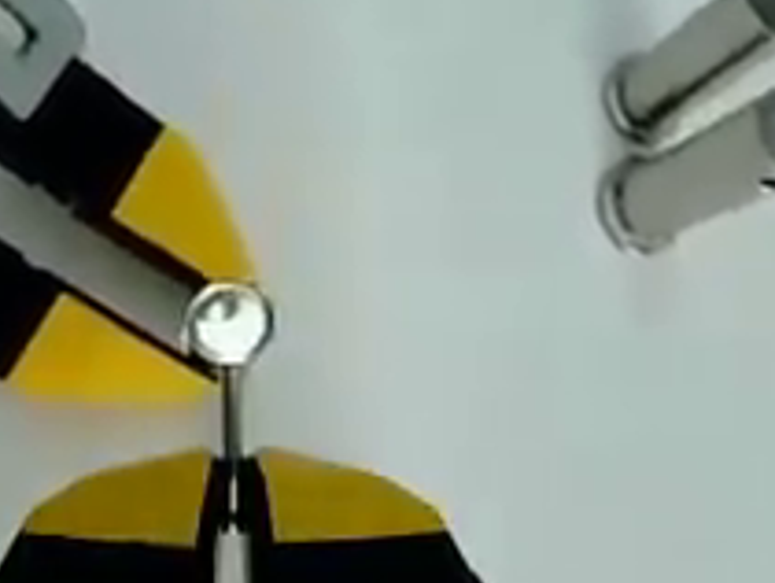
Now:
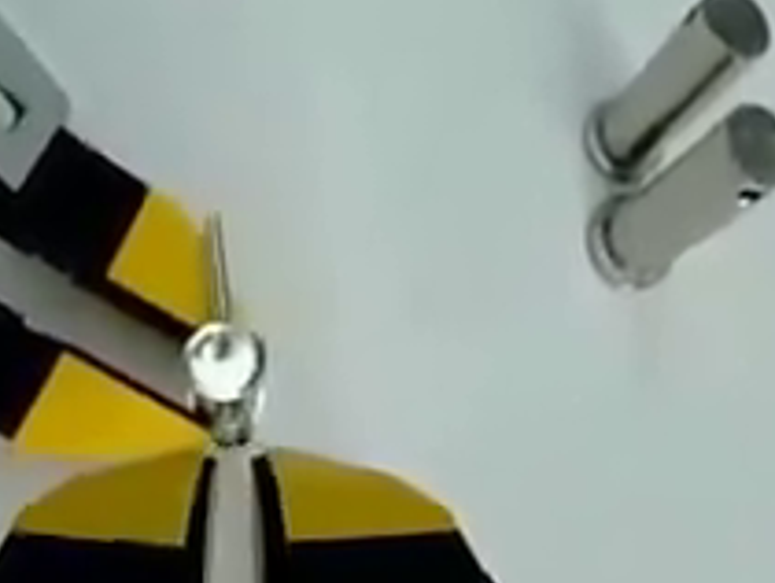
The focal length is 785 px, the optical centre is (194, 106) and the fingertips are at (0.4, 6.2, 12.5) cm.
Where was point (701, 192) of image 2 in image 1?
[721, 169]
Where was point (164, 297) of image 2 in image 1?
[170, 239]
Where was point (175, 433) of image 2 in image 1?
[174, 386]
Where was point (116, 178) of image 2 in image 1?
[129, 114]
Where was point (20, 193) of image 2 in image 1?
[27, 123]
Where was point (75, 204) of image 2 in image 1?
[84, 137]
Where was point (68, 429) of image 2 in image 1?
[63, 372]
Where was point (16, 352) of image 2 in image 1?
[14, 289]
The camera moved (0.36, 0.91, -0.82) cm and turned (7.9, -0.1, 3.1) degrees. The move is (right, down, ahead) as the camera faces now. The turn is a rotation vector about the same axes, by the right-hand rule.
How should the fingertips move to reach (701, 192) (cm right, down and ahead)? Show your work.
Match in image 1: (721, 169)
Lens distortion: too large to triangulate
Depth ≈ 14.2 cm
Right of the camera ≈ 10.8 cm
Down from the camera ≈ 1.8 cm
Offset = (right, down, depth) - fingertips = (10.8, 1.8, 14.2) - (0.4, 6.2, 12.5) = (10.4, -4.4, 1.7) cm
Would the fingertips close on that exact spot? no
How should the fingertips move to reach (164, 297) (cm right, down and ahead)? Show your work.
Match in image 1: (170, 239)
Lens distortion: small
Without the rotation = (170, 239) rotated by (-7.9, 0.1, -3.1) degrees = (181, 355)
Shift in y = 355 - 297 = 58 px
Pixels from centre = 355 - 106 = 249 px
Depth = (focal length * move down - pixels from centre * move ahead) / shift = (785 * 0.91 - 249 * (-0.82)) / 58 = (714.35 - (-204.18)) / 58 = 918.53 / 58 = 15.8 cm
Right of the camera = (x - centre x) * depth / focal length = (164 - 194) * 15.8 / 785 = -0.6 cm
Down from the camera = (y - centre y) * depth / focal length = (297 - 106) * 15.8 / 785 = 3.8 cm
Offset = (right, down, depth) - fingertips = (-0.6, 3.8, 15.8) - (0.4, 6.2, 12.5) = (-1.0, -2.4, 3.3) cm
Would the fingertips close on that exact spot? no
